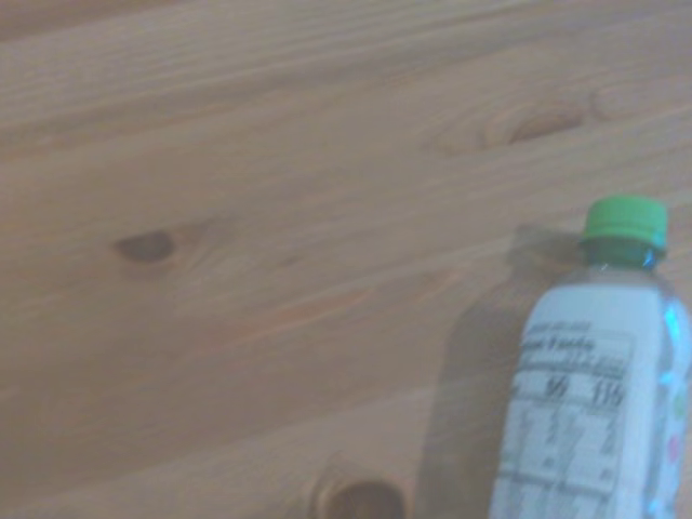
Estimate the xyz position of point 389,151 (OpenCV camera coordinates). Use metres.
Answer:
(0.021, -0.051, 0.306)

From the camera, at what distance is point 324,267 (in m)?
0.292

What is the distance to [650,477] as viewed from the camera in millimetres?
222

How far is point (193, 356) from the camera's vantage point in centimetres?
28.0

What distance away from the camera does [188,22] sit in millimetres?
323

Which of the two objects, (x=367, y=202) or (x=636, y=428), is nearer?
(x=636, y=428)

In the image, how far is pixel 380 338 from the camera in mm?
284

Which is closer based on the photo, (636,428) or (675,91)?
(636,428)

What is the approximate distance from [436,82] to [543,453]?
176 millimetres

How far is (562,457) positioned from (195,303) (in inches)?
6.22

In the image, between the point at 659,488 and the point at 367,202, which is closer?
the point at 659,488

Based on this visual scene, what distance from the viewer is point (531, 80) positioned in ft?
1.039

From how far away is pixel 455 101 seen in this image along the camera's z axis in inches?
12.34

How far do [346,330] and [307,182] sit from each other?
7.0 centimetres

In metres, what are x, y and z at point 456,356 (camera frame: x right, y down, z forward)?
(0.048, 0.040, 0.282)

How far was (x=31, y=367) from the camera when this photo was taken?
0.278 meters

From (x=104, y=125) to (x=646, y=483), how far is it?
10.41 inches

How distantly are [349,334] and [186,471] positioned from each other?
0.281 feet

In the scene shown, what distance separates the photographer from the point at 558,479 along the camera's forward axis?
22.3 cm

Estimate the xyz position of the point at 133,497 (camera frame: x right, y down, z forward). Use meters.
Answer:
(-0.083, 0.093, 0.265)

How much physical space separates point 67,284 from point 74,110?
8.3 centimetres
